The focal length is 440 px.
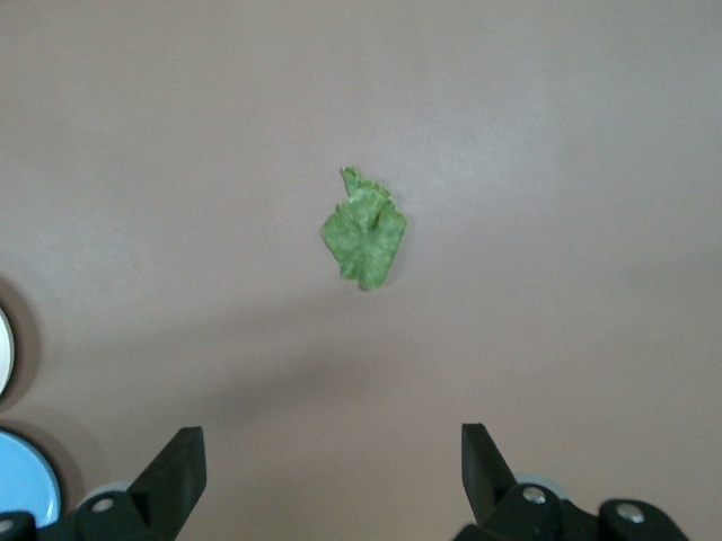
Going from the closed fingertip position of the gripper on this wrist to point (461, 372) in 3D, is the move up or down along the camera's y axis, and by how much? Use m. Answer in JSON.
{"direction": "down", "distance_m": 0.058}

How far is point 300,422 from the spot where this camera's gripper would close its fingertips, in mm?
387

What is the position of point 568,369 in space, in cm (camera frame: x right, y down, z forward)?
(23.8, 11.3, 50.6)

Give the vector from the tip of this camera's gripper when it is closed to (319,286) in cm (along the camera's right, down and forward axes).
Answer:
(-4.1, -4.3, 34.6)

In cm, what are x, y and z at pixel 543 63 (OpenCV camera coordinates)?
(19.7, -22.9, 47.5)

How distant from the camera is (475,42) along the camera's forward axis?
1.563 ft

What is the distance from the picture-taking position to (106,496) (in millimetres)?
106

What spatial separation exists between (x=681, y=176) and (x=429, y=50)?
1.029 ft

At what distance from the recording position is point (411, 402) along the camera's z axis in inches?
20.37

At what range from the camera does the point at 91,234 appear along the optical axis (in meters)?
0.515

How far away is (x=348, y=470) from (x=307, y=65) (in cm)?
47.7

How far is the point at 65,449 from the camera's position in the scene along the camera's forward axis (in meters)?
0.540

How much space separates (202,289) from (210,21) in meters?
0.304

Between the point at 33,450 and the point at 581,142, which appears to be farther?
the point at 33,450

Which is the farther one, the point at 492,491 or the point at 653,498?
the point at 653,498

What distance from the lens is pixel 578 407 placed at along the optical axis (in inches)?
20.05

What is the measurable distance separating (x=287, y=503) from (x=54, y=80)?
0.573m

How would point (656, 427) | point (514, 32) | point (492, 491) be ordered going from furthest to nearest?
point (656, 427)
point (514, 32)
point (492, 491)

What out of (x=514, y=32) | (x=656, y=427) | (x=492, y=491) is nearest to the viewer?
(x=492, y=491)

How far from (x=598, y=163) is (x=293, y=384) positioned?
1.415 feet

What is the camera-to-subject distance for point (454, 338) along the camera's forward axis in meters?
0.508

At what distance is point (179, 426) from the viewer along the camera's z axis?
1.745ft

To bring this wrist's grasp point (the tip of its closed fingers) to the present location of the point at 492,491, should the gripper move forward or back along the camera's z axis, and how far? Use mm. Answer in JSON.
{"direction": "back", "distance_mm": 49}

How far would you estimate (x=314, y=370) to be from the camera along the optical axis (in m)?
0.519

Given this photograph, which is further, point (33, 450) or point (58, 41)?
point (33, 450)

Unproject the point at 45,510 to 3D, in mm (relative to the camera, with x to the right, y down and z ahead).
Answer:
(-396, 296, 539)

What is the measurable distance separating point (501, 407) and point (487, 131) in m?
0.319
